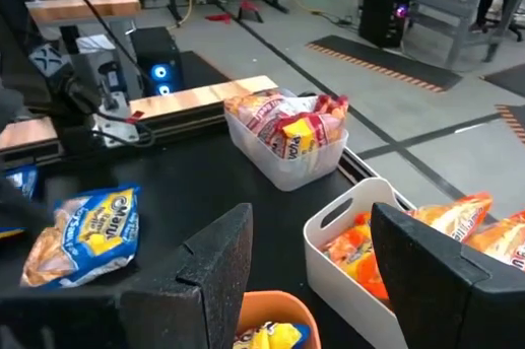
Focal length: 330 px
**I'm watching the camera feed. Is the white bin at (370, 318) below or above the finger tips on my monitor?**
In the photo, the white bin at (370, 318) is below the finger tips.

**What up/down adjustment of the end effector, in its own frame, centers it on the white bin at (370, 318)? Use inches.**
In the end effector's frame, the vertical correction needed to align with the white bin at (370, 318) is 7.0 in down.

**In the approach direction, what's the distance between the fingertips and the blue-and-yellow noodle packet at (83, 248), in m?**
Approximately 0.195 m.

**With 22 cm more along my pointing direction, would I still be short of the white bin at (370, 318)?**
no

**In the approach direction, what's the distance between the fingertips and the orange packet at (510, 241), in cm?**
That'd be 13.0 cm.

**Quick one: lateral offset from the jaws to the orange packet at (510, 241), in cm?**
Roughly 16.8 cm to the right for the orange packet at (510, 241).

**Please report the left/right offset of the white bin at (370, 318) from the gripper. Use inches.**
Looks like 2.5 in to the right.

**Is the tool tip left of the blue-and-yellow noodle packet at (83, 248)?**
no

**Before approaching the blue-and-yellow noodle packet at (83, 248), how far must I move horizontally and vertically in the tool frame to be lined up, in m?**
Aligning the claw with the blue-and-yellow noodle packet at (83, 248) in the tool frame takes 0.225 m to the left and 0.147 m down.

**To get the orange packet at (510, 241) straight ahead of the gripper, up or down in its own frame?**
In gripper coordinates, pointing straight at the orange packet at (510, 241) requires the gripper to move down.

